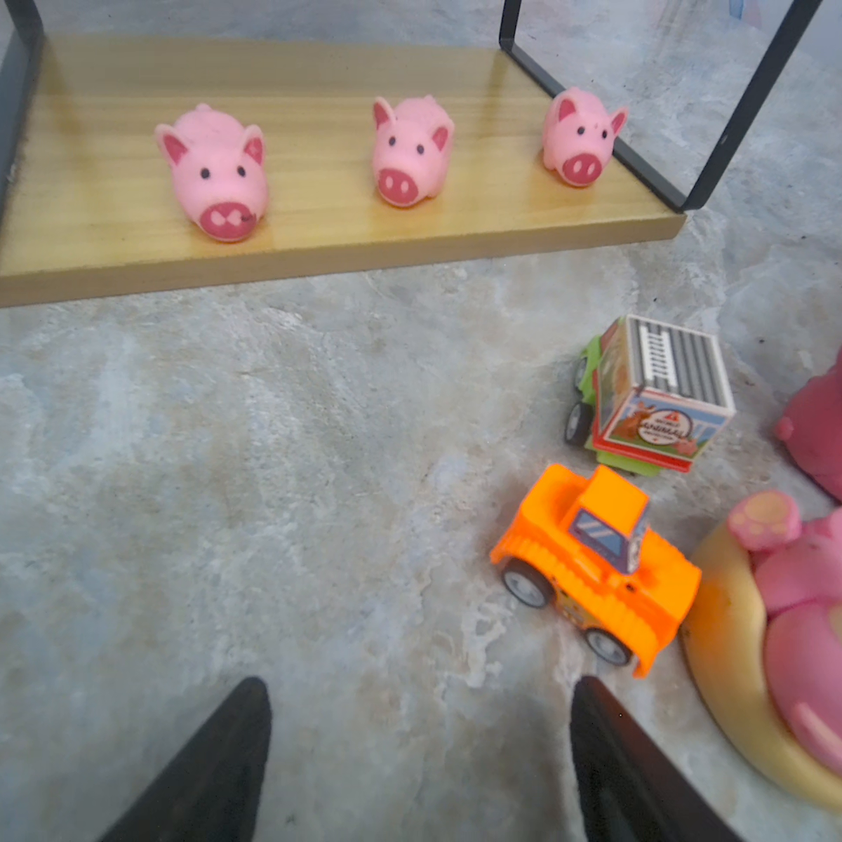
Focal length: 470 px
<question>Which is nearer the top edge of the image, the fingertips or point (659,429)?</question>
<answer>Point (659,429)</answer>
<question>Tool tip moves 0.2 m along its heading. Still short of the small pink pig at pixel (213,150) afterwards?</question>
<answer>Nope</answer>
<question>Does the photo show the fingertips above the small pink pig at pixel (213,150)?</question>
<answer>Nope</answer>
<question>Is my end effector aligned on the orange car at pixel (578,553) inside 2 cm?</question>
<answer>Nope</answer>
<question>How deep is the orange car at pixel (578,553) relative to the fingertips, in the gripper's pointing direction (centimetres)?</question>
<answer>~2.2 cm</answer>
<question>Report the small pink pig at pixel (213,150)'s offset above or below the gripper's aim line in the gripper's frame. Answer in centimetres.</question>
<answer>9.5 cm up</answer>
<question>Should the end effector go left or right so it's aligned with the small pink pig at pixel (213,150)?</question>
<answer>Left</answer>
